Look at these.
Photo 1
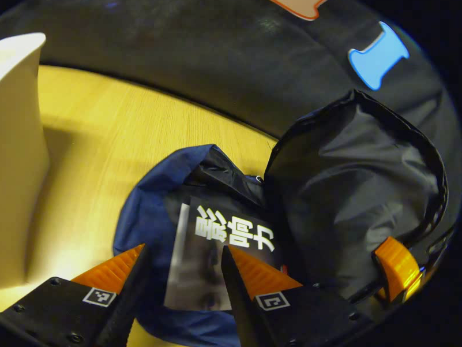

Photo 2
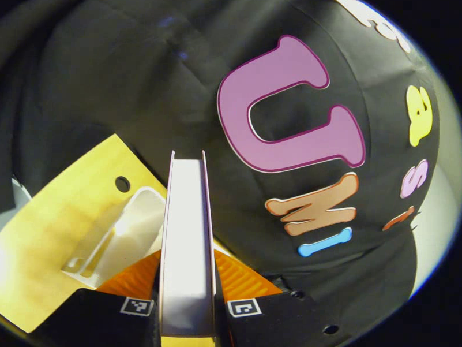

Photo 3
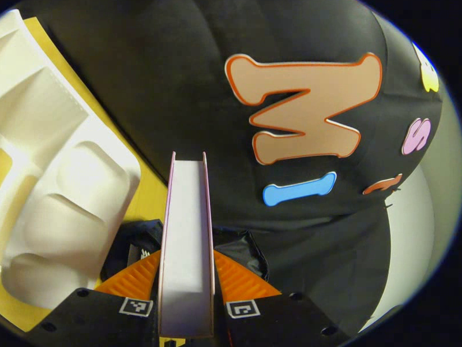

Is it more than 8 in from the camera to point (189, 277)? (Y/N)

N

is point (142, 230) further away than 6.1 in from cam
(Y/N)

Y

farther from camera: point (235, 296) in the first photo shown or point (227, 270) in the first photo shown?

point (227, 270) in the first photo shown

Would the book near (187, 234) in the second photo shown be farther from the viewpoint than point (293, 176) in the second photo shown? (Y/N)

N

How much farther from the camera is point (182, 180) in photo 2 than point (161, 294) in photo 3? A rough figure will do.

3 in

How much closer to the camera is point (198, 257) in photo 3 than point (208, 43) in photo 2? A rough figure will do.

5 in

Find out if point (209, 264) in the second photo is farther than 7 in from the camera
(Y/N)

N

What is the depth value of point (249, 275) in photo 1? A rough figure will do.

about 4 in

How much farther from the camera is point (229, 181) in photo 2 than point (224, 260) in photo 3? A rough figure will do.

12 in

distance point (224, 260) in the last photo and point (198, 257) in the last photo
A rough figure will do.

about 1 in

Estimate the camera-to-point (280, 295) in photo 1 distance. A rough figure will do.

about 3 in

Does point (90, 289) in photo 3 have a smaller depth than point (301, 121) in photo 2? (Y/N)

Y

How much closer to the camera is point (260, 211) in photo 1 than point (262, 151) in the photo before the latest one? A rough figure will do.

2 in

